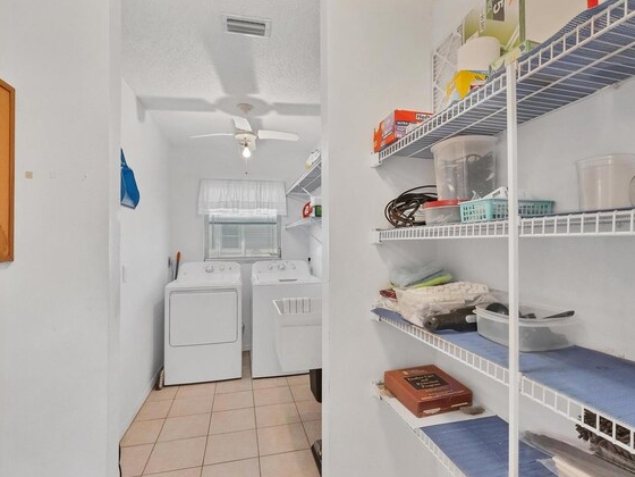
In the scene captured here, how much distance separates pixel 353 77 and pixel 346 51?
11cm

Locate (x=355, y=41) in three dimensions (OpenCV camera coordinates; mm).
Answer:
(160, -826, 1336)

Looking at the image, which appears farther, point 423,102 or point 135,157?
point 135,157

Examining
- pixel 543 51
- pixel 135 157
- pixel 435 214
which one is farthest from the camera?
pixel 135 157

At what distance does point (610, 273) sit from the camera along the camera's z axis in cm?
76

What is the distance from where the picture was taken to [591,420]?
1.71 feet

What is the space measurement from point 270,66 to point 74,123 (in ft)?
4.54

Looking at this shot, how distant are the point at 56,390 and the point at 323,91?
149cm

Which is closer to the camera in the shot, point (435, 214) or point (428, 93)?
point (435, 214)

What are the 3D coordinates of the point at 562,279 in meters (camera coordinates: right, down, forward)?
(0.68, 0.12, 0.88)

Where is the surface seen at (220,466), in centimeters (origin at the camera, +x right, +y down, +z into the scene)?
(-59, 139, 195)

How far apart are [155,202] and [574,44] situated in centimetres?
330

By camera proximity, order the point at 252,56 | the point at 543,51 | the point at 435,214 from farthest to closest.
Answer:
the point at 252,56 > the point at 435,214 > the point at 543,51

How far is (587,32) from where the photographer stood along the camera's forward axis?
1.74ft

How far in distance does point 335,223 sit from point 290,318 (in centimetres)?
101

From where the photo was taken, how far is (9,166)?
1.06 m

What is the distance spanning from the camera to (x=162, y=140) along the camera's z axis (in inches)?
134

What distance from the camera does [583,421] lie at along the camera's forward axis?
53 centimetres

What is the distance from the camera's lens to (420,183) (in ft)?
4.56

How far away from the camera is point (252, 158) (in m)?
4.02

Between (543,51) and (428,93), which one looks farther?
(428,93)

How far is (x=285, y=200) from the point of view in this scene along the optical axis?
13.5 feet

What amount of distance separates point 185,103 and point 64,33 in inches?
65.1
